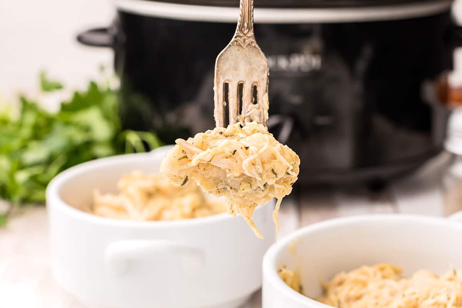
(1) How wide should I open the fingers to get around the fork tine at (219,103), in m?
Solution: About 0.005 metres
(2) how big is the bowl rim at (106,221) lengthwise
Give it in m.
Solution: About 0.127 metres
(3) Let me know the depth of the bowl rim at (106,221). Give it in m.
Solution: About 0.529 metres
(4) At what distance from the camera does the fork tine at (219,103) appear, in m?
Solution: About 0.441 metres
